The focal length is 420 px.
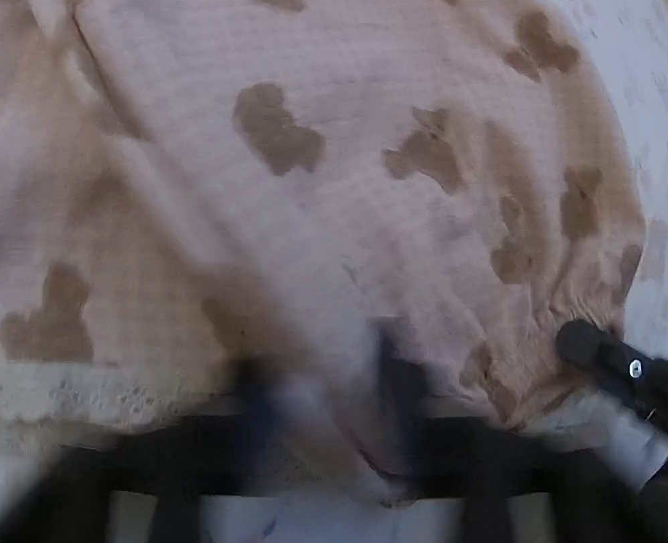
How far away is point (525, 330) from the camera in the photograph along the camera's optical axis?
0.180 m

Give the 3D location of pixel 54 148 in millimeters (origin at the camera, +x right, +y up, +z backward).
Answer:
(-92, 38, -110)

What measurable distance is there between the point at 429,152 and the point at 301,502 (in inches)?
5.98

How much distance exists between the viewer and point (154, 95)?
11.7 cm

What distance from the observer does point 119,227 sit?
0.395ft

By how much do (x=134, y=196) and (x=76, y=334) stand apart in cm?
4.9

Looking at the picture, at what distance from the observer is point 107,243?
4.68 inches

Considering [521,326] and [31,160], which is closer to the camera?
[31,160]

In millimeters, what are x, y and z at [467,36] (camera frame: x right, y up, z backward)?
(68, 115, -174)

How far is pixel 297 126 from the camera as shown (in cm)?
14.1

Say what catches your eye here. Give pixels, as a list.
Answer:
- lace-trimmed hem (79, 397)

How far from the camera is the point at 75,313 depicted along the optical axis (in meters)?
0.114

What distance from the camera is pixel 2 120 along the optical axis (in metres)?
0.100

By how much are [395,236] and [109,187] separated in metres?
0.103

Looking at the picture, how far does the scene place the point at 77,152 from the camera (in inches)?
4.45

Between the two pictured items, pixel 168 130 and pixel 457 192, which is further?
pixel 457 192

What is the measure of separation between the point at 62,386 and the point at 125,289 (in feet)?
0.134

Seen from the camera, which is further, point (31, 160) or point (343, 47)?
point (343, 47)
